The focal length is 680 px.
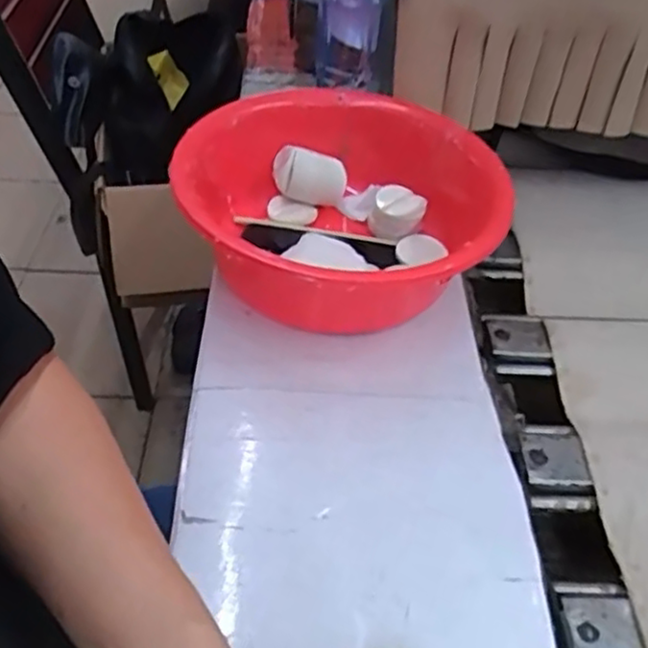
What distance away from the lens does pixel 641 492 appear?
0.542 meters

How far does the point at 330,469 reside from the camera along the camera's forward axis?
48.9cm

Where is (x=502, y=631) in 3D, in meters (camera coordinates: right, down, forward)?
(0.107, 0.183, 0.423)

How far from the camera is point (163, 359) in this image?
167.9 centimetres

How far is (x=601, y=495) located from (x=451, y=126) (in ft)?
1.147

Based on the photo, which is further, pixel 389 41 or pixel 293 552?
pixel 389 41

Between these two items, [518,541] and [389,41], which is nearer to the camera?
[518,541]

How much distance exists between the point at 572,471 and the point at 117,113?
85.7 cm

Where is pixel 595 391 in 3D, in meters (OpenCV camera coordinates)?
(0.240, 0.059, 0.613)

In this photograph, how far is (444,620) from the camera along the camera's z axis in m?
0.423

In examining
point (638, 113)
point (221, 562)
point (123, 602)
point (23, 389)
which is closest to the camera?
point (123, 602)

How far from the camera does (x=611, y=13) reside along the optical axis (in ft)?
1.957

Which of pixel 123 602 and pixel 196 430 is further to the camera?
pixel 196 430

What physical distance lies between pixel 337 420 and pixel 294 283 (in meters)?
0.110

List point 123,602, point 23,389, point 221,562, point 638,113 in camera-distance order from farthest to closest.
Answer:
point 638,113
point 221,562
point 23,389
point 123,602

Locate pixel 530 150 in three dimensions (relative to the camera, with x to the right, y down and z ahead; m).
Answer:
(0.271, -0.228, 0.888)

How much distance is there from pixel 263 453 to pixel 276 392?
0.186ft

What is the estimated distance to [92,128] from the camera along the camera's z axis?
107.2 centimetres

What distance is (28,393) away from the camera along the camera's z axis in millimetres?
356

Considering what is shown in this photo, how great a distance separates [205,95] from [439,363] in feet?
2.135

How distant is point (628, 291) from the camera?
2.318 ft

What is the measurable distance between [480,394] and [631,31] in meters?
0.350

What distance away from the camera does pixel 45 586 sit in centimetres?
32.6
